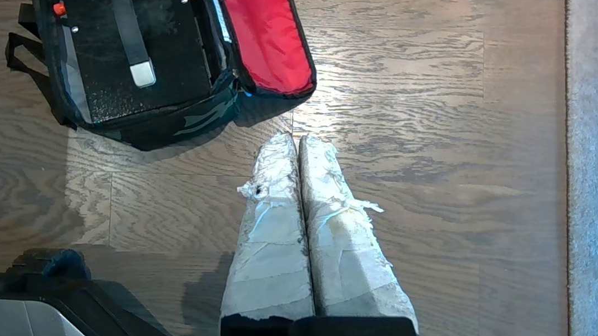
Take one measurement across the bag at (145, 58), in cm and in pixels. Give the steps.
Physical size ≈ 50.2 cm
Edges: (6, 58), (311, 58)
Apparent size = 311 - 6 = 305 px
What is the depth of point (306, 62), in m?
0.571
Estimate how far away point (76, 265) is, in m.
0.542
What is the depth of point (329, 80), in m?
0.581
